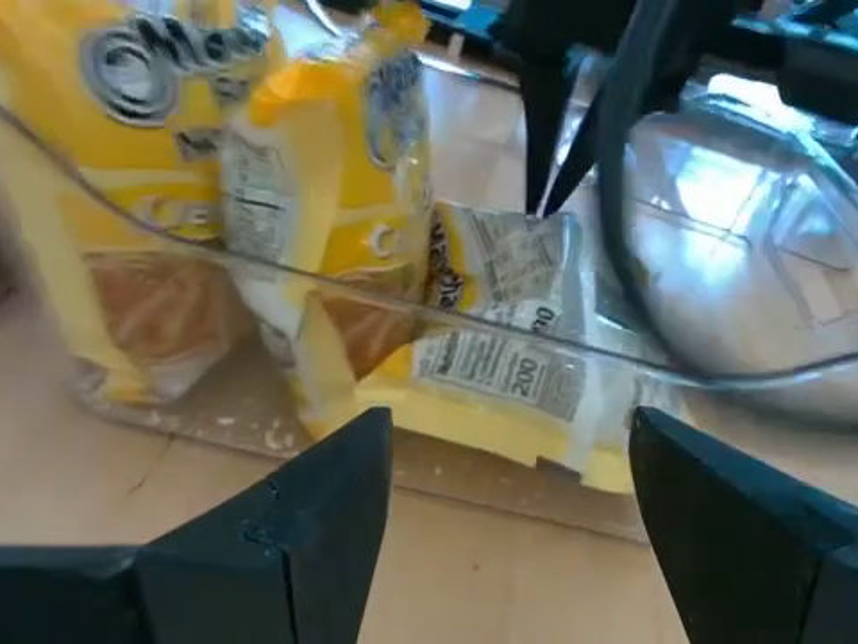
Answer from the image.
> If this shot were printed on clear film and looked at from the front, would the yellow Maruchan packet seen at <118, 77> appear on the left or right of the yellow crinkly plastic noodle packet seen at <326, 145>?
Left.
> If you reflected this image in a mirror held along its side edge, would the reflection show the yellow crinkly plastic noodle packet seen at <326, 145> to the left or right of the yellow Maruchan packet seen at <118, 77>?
Left.
